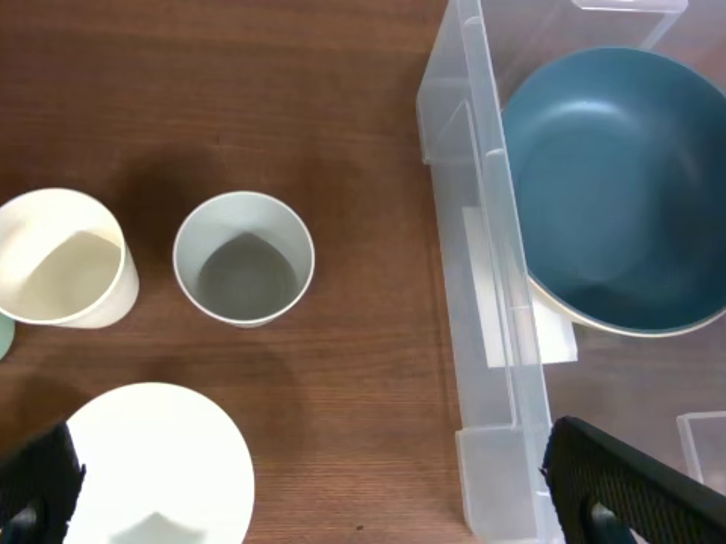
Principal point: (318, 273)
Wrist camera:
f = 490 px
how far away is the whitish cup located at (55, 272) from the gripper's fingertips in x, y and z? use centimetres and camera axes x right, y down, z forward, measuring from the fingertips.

(-17.4, -3.4, 23.1)

